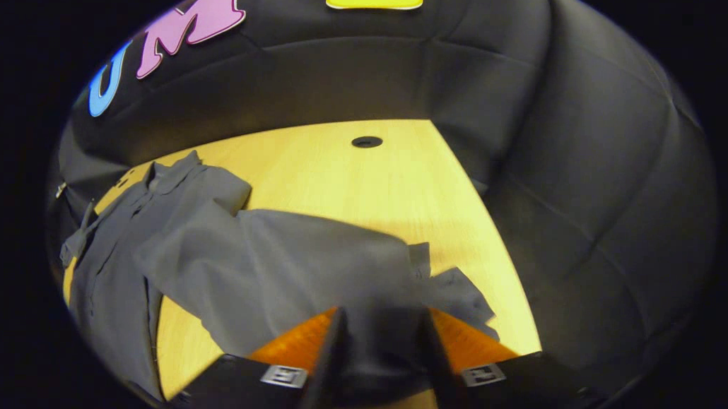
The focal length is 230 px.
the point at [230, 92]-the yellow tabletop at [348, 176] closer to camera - The yellow tabletop at [348, 176]
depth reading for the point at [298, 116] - 0.467 meters
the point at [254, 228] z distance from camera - 0.199 meters
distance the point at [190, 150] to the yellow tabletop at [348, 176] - 0.545 meters
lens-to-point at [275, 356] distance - 0.073 meters
